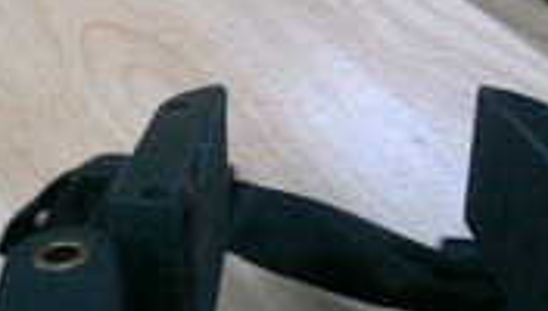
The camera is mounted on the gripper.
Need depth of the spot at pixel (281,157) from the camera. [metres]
Close to 0.168 m.
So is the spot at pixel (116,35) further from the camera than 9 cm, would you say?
Yes.
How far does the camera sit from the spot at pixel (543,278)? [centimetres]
Its depth is about 8.2 cm.
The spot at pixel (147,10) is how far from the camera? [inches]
It's 7.8 in away.
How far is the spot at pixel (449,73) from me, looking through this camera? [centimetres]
About 17.5 cm from the camera.
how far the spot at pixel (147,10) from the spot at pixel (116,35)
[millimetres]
About 12 mm, straight-line.
